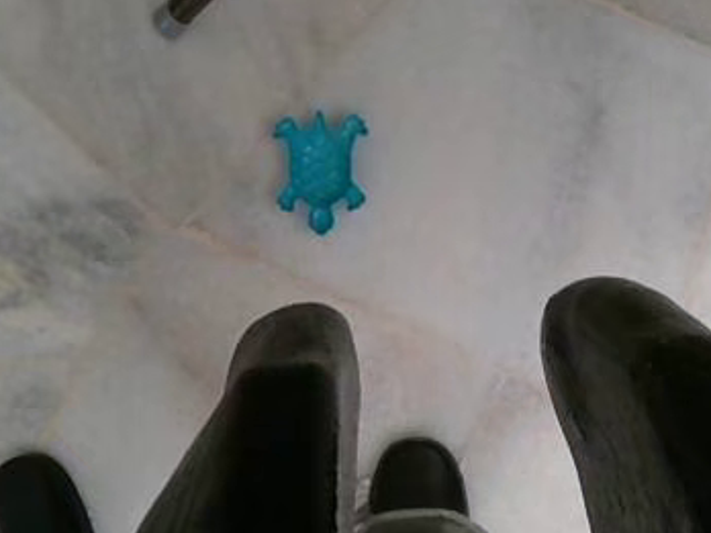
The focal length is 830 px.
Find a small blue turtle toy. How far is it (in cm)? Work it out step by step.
Location: (317, 170)
Edge pixels: (320, 113), (320, 233)
Size in the image = 233 - 113 = 120 px
Physical size ~ 9.1 cm
Depth = focal length * physical size / size in the image = 830 * 9.1 / 120 = 62.9 cm
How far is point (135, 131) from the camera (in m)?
0.641
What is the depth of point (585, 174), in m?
0.620
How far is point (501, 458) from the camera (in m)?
0.615
